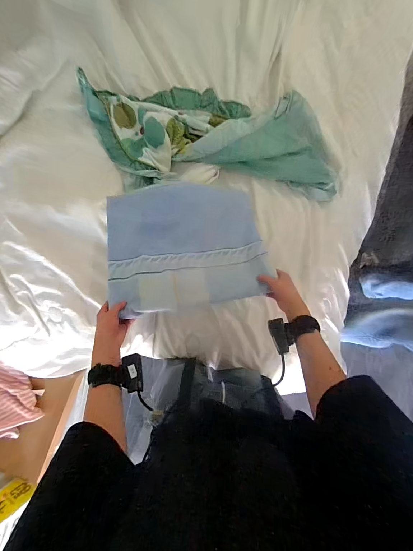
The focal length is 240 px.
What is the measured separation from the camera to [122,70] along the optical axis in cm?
61.5

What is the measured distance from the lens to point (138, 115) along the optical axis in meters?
0.655

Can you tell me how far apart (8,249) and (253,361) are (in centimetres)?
69.6

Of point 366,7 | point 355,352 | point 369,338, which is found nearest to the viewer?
point 366,7

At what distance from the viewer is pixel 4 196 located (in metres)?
0.559

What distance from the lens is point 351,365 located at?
49.65 inches

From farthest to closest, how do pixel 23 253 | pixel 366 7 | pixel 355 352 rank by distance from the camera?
pixel 355 352
pixel 366 7
pixel 23 253

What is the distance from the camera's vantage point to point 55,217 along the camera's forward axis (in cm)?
60.1

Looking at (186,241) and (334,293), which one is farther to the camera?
(334,293)

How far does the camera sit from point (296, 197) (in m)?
0.683

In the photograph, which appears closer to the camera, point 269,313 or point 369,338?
point 269,313

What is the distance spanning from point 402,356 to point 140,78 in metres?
1.577

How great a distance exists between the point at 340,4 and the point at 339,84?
19.0 centimetres

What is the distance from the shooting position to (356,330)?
0.915m

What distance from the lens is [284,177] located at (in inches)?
26.66

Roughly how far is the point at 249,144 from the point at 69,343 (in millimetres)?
860

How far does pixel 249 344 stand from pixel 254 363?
59 mm

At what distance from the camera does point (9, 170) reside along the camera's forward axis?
55.7cm

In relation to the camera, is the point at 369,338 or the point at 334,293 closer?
the point at 334,293

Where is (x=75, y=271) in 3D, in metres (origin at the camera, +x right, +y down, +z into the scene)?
(-0.353, -0.011, 0.639)

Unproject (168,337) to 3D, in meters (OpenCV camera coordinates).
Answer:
(-0.111, 0.185, 0.702)

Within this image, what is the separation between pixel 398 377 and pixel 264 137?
131.7cm

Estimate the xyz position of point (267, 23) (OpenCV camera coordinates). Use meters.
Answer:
(0.157, -0.652, 0.613)
